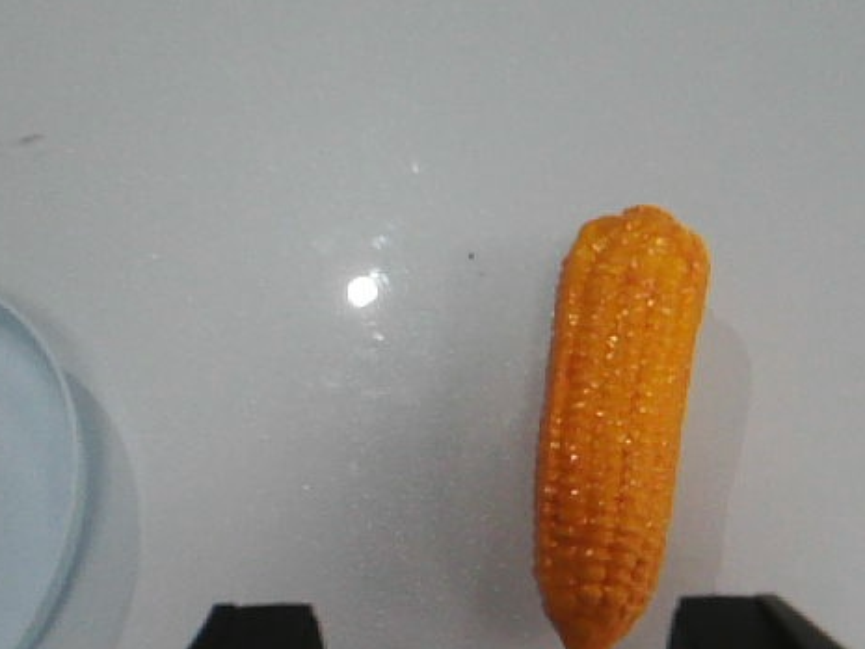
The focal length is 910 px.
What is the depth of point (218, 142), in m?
0.369
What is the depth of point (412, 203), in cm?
34.6
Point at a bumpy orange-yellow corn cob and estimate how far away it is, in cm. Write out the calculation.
Location: (635, 270)
Opposite edges: (542, 421), (680, 443)
Size in pixels = sqrt((680 - 542)^2 + (443 - 421)^2) = 140 px
True size: about 4.0 cm
Distance = focal length * true size / size in pixels = 910 * 4.0 / 140 = 26.0 cm
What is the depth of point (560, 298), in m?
0.287
